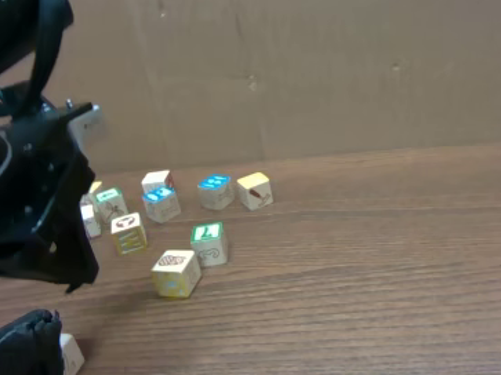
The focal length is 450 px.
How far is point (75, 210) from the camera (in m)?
0.275
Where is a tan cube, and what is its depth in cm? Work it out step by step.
Pixel: (177, 272)
Opposite edges: (152, 273), (200, 273)
Span in pixels = 200 - 152 = 48 px
True span ≈ 4.3 cm
Depth = focal length * true span / span in pixels = 450 * 4.3 / 48 = 40.3 cm
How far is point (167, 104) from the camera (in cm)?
64.4
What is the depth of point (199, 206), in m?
0.556
